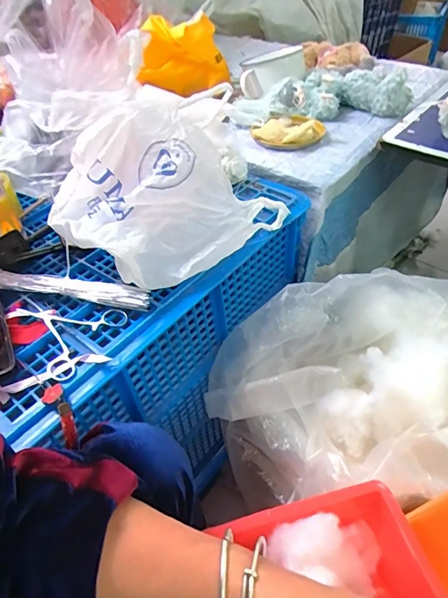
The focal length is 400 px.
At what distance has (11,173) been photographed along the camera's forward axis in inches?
25.85

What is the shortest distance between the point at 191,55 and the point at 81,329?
72.7 centimetres

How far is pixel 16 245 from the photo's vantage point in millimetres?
615

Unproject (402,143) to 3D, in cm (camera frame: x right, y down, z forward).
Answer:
(30.8, -26.6, 69.3)

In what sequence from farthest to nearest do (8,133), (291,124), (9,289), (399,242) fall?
(399,242)
(291,124)
(8,133)
(9,289)

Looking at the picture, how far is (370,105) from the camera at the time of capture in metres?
0.837

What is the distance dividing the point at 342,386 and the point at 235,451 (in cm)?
18.4

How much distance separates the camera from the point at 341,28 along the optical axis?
1.438 m

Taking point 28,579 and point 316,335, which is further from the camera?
point 316,335

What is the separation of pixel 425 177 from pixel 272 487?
0.934 meters

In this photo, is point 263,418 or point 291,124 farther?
point 291,124

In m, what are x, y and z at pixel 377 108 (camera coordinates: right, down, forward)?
(0.313, -0.387, 0.821)

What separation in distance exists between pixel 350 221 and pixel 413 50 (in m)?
1.496

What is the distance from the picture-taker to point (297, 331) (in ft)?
1.836

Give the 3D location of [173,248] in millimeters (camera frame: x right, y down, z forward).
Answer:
(-68, -68, 545)

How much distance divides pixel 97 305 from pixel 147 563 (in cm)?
31.9

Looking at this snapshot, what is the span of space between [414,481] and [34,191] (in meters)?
0.727

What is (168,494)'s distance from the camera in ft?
1.212

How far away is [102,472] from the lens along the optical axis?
306 millimetres

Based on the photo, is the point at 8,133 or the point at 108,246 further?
the point at 8,133

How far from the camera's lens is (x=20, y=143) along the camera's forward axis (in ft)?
2.089

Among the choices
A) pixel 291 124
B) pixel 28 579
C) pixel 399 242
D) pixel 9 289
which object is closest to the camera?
pixel 28 579

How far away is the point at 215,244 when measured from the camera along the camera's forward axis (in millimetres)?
527
